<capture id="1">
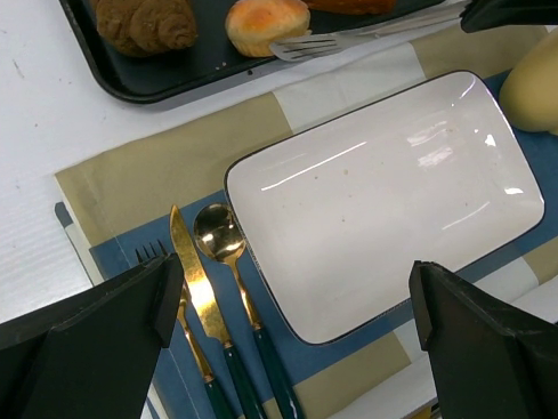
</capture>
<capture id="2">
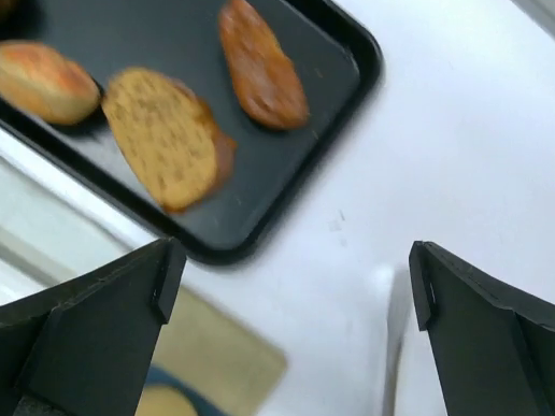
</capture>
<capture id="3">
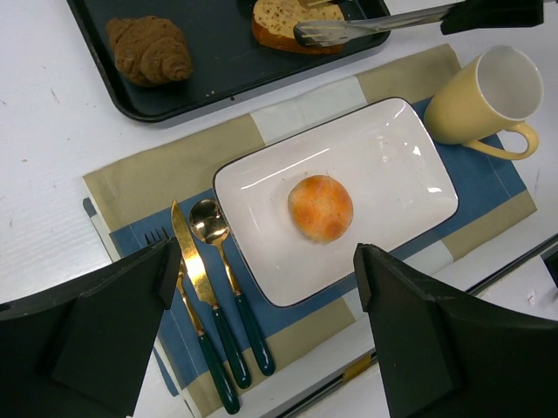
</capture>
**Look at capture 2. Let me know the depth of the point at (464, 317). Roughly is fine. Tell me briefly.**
Maybe 4 inches.

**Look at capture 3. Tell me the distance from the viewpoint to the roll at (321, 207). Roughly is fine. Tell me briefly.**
13 inches or so.

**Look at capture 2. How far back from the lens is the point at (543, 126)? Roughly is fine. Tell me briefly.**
I'd say 15 inches.

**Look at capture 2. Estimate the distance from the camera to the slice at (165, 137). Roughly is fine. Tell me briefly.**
The camera is 13 inches from the slice at (165, 137).

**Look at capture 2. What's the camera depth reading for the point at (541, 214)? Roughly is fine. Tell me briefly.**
Somewhere near 15 inches.

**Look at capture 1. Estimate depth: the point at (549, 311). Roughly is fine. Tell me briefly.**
I'd estimate 15 inches.

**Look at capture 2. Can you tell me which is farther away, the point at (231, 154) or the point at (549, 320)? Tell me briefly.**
The more distant is the point at (231, 154).

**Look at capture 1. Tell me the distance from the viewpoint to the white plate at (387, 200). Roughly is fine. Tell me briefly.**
About 15 inches from the camera.

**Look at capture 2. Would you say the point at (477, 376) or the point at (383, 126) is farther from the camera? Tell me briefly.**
The point at (383, 126) is deeper.

